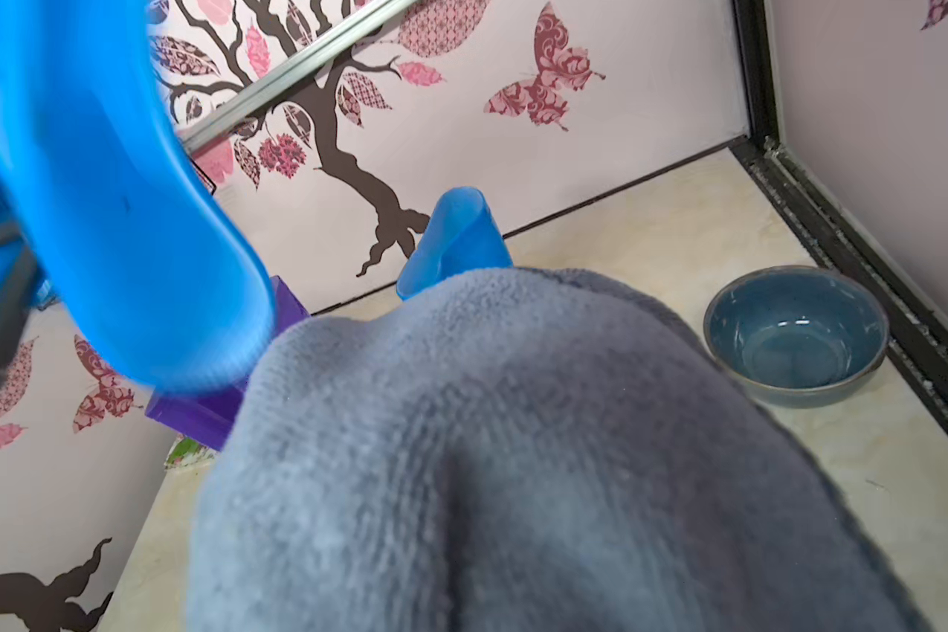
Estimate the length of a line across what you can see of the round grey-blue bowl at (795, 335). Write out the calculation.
True size: about 14.1 cm
Edges: (795, 266), (795, 407)
Size in the image = 407 - 266 = 141 px
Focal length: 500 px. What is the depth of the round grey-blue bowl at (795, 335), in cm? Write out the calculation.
Distance = focal length * true size / size in the image = 500 * 14.1 / 141 = 50.0 cm
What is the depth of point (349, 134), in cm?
87.9
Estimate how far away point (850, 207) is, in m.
0.646
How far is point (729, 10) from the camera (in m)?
0.719
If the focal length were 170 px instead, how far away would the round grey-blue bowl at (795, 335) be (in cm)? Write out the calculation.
Distance = focal length * true size / size in the image = 170 * 14.1 / 141 = 17.0 cm
